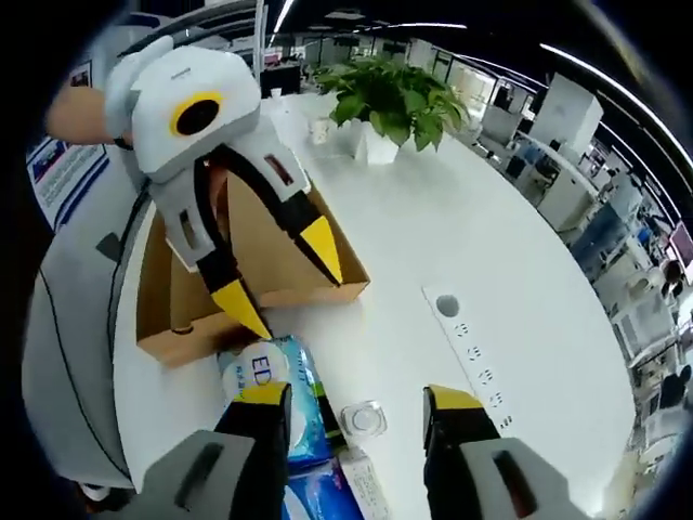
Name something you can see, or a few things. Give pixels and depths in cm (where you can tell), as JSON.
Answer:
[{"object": "power strip", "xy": [466, 336], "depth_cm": 31.3}, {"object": "small clear bottle", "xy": [363, 417]}, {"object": "white table", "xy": [433, 217], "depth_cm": 45.9}, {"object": "brown shoe box", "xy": [260, 251], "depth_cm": 27.6}, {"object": "potted plant", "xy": [395, 103], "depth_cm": 38.9}]

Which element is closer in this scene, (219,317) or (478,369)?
(219,317)

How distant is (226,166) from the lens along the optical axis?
0.414 ft

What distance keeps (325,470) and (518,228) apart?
66.6 cm

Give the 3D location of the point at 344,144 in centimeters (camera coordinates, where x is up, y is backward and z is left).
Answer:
(42.0, -62.1, 3.8)

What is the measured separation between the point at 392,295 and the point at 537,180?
13.392 feet

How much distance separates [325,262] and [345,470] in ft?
0.603

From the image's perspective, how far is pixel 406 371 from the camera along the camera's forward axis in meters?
0.277

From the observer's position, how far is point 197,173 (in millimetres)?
105

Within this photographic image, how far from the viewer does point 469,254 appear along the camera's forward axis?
0.412 m

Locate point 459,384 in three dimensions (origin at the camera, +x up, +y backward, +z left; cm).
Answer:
(-14.4, -27.1, -14.2)

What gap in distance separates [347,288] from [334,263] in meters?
0.132

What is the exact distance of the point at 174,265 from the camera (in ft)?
1.030

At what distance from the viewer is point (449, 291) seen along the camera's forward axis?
0.355 metres

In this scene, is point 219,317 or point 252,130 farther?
point 219,317

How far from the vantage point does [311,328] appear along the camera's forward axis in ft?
0.972

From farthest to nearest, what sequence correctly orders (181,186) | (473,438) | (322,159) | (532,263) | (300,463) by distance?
1. (322,159)
2. (532,263)
3. (300,463)
4. (181,186)
5. (473,438)

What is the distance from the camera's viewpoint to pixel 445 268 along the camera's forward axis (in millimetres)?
382
